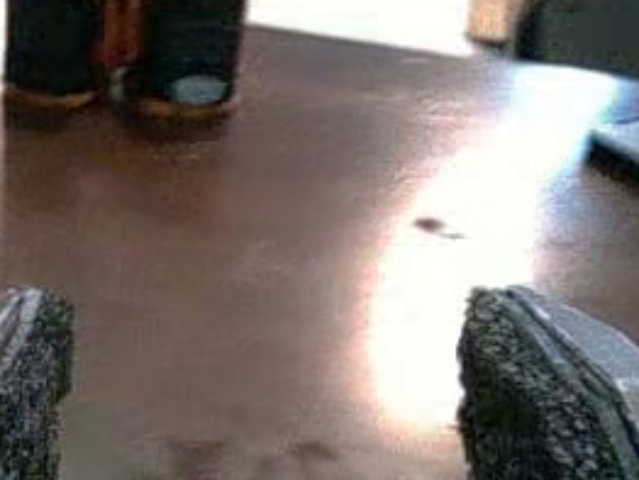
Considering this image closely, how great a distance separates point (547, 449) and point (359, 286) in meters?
0.333

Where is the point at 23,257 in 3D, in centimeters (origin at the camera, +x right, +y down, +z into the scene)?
(-12.1, 0.7, 40.0)

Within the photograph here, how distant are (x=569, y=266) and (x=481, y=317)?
0.363 meters

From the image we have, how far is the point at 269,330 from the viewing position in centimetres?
38.4

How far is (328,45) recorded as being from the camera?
67.5cm

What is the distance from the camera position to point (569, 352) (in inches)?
3.80

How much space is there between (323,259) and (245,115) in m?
0.149

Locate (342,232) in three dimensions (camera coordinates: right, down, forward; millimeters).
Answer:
(9, -3, 459)

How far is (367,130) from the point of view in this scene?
0.565 metres

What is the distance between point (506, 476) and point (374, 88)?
1.756ft

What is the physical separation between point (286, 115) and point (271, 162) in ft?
0.202

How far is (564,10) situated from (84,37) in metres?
0.610

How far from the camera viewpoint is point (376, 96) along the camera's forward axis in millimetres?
612

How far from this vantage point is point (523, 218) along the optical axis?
0.499 meters

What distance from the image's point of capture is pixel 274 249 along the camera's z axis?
1.432ft

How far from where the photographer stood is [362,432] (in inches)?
13.44

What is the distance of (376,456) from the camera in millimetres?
333

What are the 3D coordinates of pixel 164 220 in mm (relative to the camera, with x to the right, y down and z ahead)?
(-69, -8, 443)
